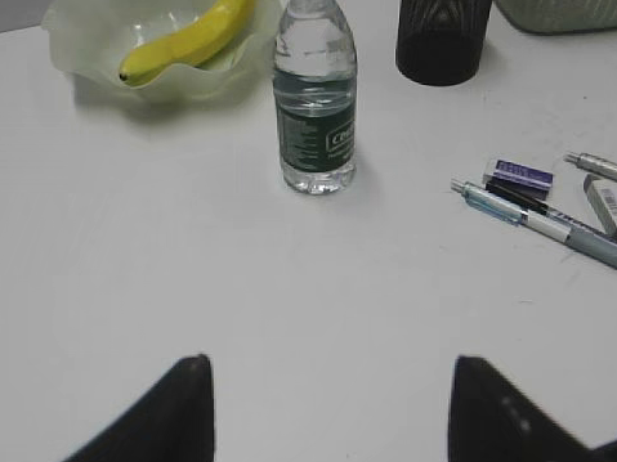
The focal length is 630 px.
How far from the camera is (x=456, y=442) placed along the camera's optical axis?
0.112 meters

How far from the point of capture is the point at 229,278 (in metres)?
0.441

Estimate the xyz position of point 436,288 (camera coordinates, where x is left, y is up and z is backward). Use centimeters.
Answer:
(-8.7, -3.9, -43.0)

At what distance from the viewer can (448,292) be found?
427 millimetres

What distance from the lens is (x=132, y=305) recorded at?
1.406 feet

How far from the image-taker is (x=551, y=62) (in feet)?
1.935

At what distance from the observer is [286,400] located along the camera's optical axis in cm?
38.1

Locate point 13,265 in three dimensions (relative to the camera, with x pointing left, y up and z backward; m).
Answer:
(0.209, -0.025, -0.454)

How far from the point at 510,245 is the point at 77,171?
341mm

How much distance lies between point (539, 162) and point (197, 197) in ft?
0.890

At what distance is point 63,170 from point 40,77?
13.5 centimetres

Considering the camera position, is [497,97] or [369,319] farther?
[497,97]

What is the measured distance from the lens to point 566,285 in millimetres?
429

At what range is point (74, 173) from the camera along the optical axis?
1.686 feet

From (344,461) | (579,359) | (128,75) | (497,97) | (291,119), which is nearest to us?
(344,461)

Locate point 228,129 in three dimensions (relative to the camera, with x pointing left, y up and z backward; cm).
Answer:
(6.8, 8.7, -54.3)

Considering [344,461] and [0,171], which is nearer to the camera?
[344,461]

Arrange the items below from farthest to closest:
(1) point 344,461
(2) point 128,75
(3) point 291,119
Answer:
(2) point 128,75
(3) point 291,119
(1) point 344,461

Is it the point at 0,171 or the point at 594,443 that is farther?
the point at 0,171

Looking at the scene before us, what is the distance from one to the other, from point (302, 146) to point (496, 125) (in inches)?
7.28

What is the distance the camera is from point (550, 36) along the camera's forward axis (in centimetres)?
61.6

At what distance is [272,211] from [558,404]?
9.27 inches

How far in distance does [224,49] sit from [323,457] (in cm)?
39.9
